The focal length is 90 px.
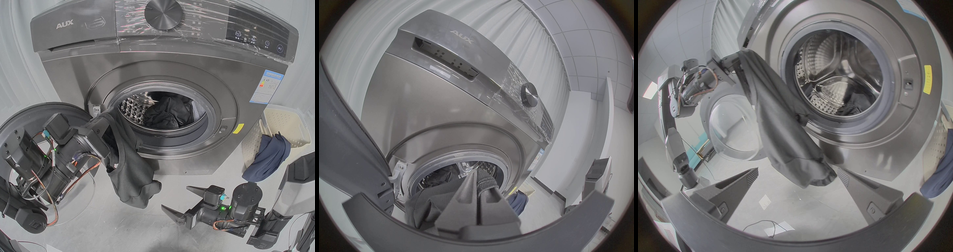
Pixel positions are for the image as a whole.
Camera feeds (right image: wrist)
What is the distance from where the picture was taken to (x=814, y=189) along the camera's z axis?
1.357ft

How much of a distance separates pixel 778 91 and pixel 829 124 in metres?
0.226

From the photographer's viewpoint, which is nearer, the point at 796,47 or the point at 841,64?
the point at 796,47

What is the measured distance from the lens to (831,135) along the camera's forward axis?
12.94 inches

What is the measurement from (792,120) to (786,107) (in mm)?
35

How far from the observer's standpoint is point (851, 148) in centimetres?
28.3

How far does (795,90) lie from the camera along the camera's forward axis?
0.333 m

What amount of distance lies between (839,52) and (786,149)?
475 mm

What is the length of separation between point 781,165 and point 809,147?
9.5 cm

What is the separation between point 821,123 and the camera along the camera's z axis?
32.0 centimetres

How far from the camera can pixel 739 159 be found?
0.385 m

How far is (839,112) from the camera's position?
457mm

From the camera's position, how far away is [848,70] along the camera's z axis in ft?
1.083

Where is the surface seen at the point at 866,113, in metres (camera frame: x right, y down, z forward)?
(0.233, -0.041, 0.227)

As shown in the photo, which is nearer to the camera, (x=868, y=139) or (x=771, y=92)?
(x=771, y=92)

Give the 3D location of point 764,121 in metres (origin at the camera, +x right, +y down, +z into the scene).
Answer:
(-0.070, -0.009, 0.185)

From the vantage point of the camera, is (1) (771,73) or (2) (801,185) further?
(2) (801,185)
